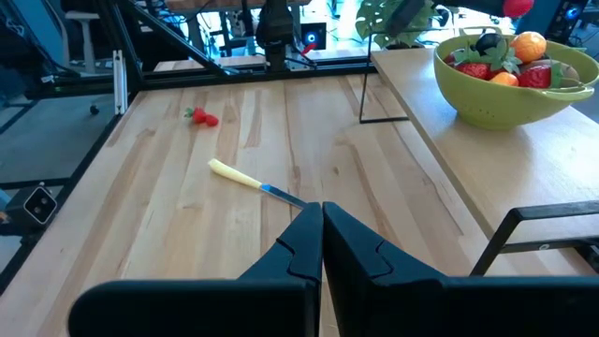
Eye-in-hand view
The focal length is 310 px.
### Work out how far the gripper fingertips are from the green bowl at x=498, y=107. (Unit: millimeters)
264

### Tell me the horizontal and vertical moves to align the end effector with the orange fruit at x=529, y=43. (Unit: millimeters)
right: 212, up: 66

### Is the knife positioned to the left or right of the gripper in this frame?
left

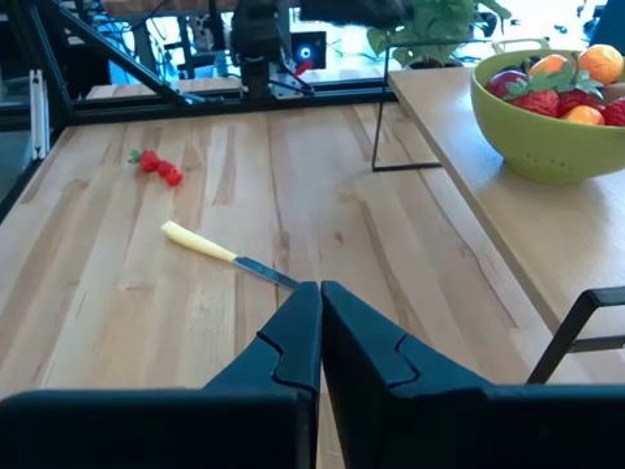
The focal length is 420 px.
### Work out how far the gripper fingertips are from the orange fruit at x=599, y=59. (Unit: millimeters)
309

### Tell me the horizontal and vertical moves to align the end effector with the lime-green bowl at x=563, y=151. (Unit: millimeters)
right: 180, up: 7

### Is the knife positioned to the left or right of the gripper in this frame?
left

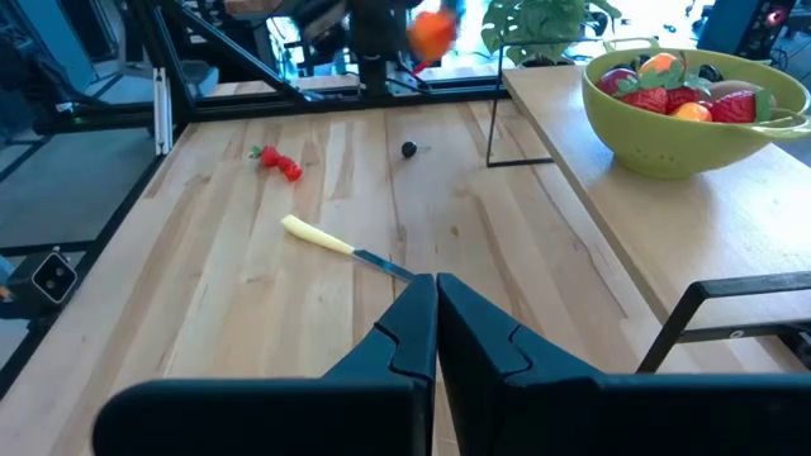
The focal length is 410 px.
### Work out how far the gripper fingertips are from the fruit at x=691, y=112. (Unit: millimeters)
272

### Tell me the horizontal and vertical moves to align the end effector with the green bowl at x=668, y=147. (Unit: millimeters)
right: 179, up: 6

### Is the knife at x=302, y=229 positioned to the left or right of the gripper in this frame?
left

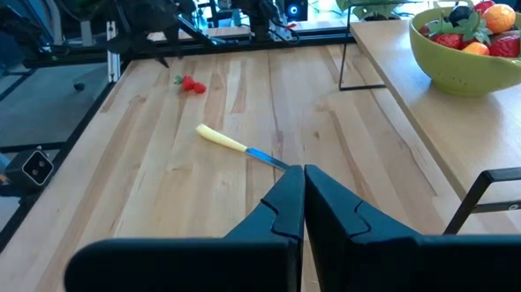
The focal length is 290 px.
### Work out how far the gripper fingertips are from the orange fruit at x=499, y=15. (Unit: millimeters)
311

### Tell me the horizontal and vertical moves to align the end effector with the green bowl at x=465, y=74. (Unit: millimeters)
right: 176, up: 9

### Is the knife positioned to the left or right of the gripper in this frame?
left

